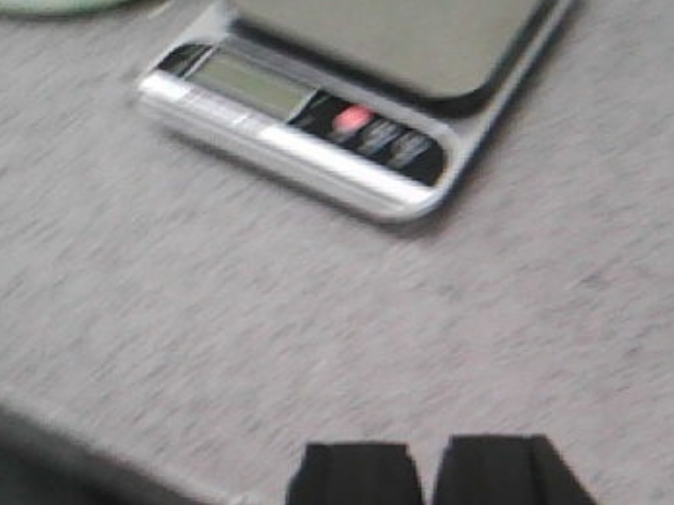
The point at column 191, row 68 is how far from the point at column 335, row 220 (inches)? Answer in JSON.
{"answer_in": 3.8}
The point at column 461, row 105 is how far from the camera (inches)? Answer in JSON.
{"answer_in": 16.3}
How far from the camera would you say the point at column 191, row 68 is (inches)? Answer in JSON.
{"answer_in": 17.1}
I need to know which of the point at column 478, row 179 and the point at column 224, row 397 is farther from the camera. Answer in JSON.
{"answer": "point at column 478, row 179"}
